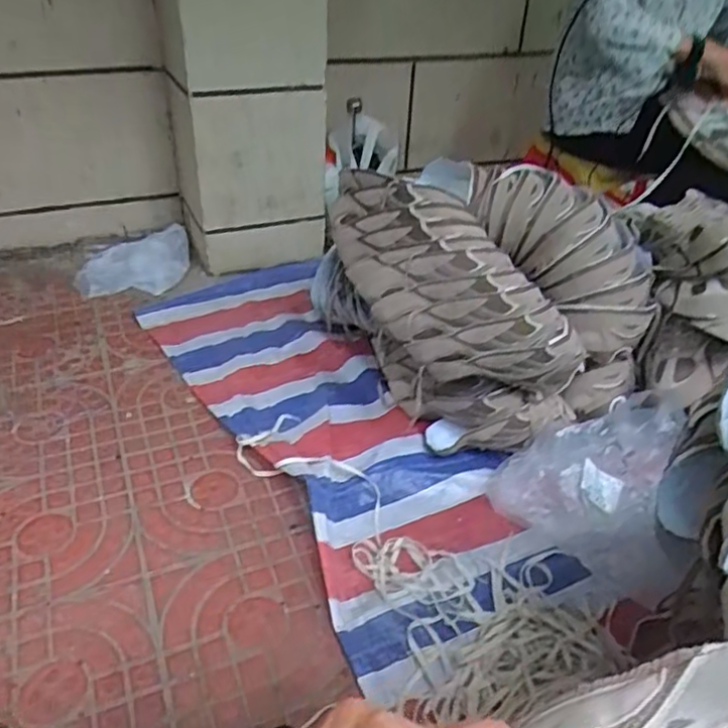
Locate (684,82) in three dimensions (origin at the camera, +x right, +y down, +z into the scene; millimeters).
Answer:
(583, -514, 1182)

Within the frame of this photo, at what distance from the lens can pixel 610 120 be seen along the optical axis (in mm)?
1276

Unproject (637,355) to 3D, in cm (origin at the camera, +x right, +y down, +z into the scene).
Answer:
(43.8, -1.4, 103.7)

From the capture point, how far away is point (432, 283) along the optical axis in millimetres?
946

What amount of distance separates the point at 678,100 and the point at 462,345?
0.691m

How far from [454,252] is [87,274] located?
35.06 inches

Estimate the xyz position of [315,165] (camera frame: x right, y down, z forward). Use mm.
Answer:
(-97, -393, 1287)

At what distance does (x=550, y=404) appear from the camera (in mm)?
1009

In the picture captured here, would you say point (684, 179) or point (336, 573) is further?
point (684, 179)

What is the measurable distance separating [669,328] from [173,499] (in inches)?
32.34

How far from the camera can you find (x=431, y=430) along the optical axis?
110.8 cm

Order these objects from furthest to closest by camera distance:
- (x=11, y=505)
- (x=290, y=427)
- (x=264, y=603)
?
(x=290, y=427), (x=11, y=505), (x=264, y=603)

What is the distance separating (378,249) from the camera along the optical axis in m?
1.012

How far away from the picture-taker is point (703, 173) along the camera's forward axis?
4.044ft

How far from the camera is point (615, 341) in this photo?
1015 millimetres

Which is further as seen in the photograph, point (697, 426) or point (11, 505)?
point (11, 505)

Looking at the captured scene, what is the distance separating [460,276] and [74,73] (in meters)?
0.779

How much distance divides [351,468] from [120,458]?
1.275 feet

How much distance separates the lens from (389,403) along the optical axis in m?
1.150

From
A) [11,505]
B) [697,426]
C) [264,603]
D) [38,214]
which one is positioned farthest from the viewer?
[38,214]

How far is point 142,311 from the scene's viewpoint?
1.366m

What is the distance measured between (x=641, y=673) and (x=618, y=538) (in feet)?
2.018

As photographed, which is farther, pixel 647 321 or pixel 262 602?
pixel 647 321
